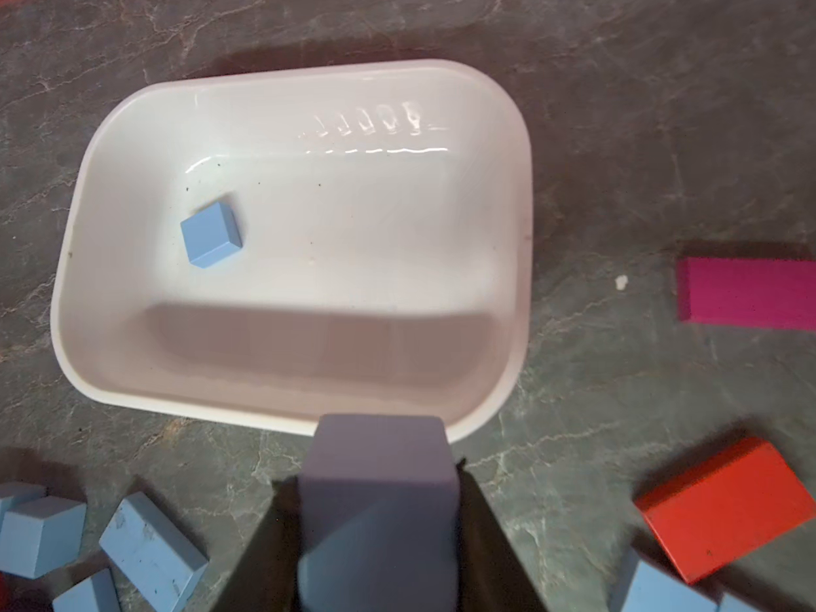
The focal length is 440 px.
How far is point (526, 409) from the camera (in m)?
0.227
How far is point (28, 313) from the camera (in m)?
0.327
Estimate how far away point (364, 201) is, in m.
0.271
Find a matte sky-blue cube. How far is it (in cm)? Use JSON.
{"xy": [378, 539], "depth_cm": 8.0}
